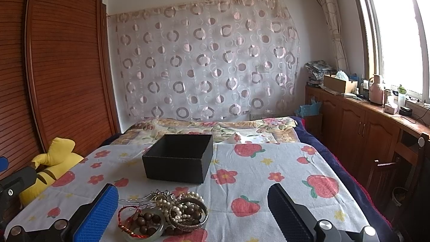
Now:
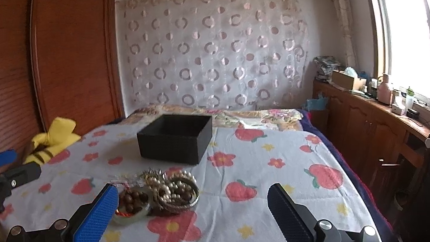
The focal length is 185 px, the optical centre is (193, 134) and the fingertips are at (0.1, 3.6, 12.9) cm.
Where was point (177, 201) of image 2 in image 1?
[188, 221]
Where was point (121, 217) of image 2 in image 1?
[137, 239]
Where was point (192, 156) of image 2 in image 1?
[197, 176]
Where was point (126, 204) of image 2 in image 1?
[139, 226]
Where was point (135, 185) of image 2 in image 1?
[146, 207]
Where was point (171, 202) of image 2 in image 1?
[183, 221]
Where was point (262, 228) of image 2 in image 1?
[267, 239]
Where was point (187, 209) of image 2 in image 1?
[198, 227]
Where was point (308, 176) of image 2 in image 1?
[306, 186]
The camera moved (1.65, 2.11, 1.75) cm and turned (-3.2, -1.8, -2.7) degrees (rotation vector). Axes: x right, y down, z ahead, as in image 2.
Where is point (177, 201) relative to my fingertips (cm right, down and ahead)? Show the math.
Match in image 1: (188, 221)
Lens distortion: small
Without the rotation = (188, 221) rotated by (3.2, 1.8, 2.7) degrees = (190, 208)
Disparity in x = 190 - 177 = 13 px
Pixels from centre = 190 - 193 = -3 px
Depth = (focal length * move right - pixels from centre * move ahead) / disparity = (185 * 1.65 - (-3) * 1.75) / 13 = (305.25 - (-5.25)) / 13 = 310.5 / 13 = 23.9 cm
Right of the camera ~ -2.2 cm
Down from the camera ~ 9.1 cm
Offset = (right, down, depth) - fingertips = (-2.2, 9.1, 23.9) - (0.1, 3.6, 12.9) = (-2.3, 5.5, 11.0) cm
If I closed now, would that point be between the fingertips? no
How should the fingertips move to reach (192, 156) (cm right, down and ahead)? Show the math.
Match in image 1: (197, 176)
Lens distortion: small
Without the rotation = (197, 176) rotated by (3.2, 1.8, 2.7) degrees = (201, 166)
Disparity in y = 166 - 156 = 10 px
Pixels from centre = 166 - 134 = 32 px
Depth = (focal length * move down - pixels from centre * move ahead) / disparity = (185 * 2.11 - 32 * 1.75) / 10 = (390.35 - 56) / 10 = 334.35 / 10 = 33.4 cm
Right of the camera ~ -0.1 cm
Down from the camera ~ 4.1 cm
Offset = (right, down, depth) - fingertips = (-0.1, 4.1, 33.4) - (0.1, 3.6, 12.9) = (-0.2, 0.5, 20.5) cm
If I closed now, would that point be between the fingertips? no
